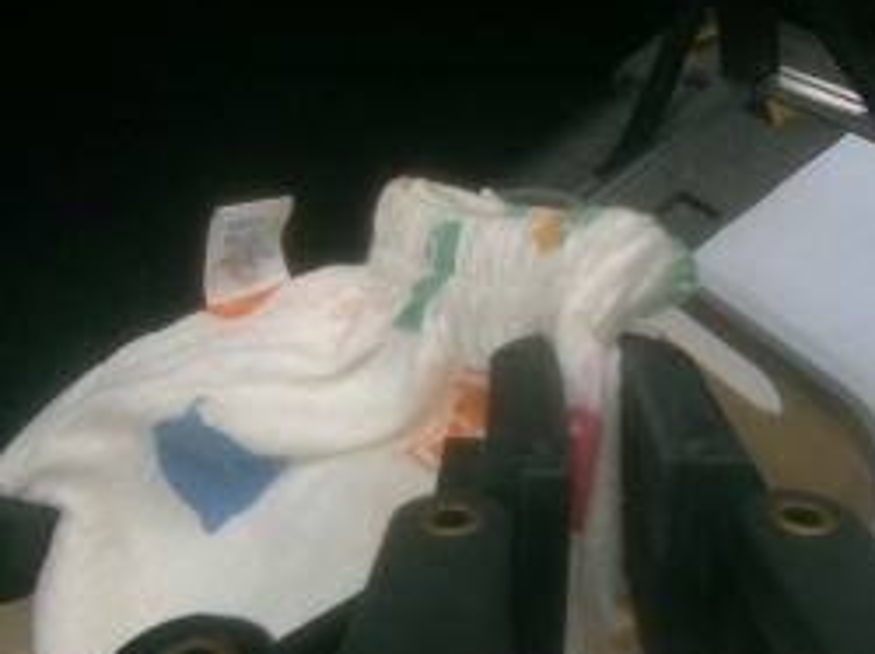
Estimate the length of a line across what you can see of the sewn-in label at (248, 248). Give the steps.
Actual span ~ 2.3 cm
Edges: (248, 204), (248, 295)
Apparent span = 295 - 204 = 91 px
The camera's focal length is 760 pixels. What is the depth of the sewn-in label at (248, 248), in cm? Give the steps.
Depth = focal length * actual span / apparent span = 760 * 2.3 / 91 = 19.2 cm
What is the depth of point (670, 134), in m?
1.479
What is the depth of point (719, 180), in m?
1.382
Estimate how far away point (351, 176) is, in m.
1.180
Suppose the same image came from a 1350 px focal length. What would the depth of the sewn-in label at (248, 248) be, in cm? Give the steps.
Depth = focal length * actual span / apparent span = 1350 * 2.3 / 91 = 34.1 cm
